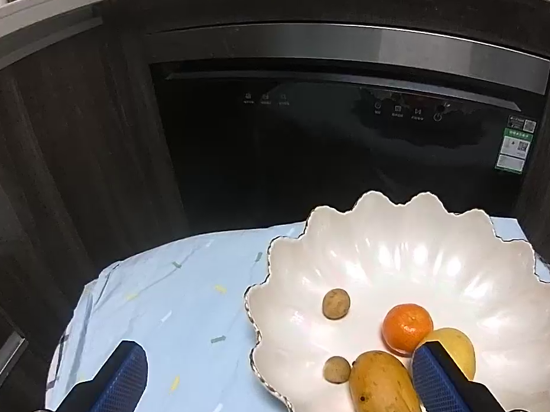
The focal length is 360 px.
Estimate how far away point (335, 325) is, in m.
0.333
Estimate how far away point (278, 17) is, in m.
0.406
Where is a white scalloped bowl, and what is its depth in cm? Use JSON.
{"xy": [474, 258], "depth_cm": 34.1}
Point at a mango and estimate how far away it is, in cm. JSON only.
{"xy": [384, 394], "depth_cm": 24.5}
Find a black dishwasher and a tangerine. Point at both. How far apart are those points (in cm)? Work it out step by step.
Black dishwasher: pixel (343, 139), depth ≈ 50.6 cm
Tangerine: pixel (408, 328), depth ≈ 28.6 cm
Gap in the image plane ≈ 22.5 cm
Depth gap = 50.6 - 28.6 = 22.0 cm
Total distance = √(gap in the image plane² + depth gap²) = √(22.5² + 22.0²) = 31.5 cm
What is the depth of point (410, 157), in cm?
48.7
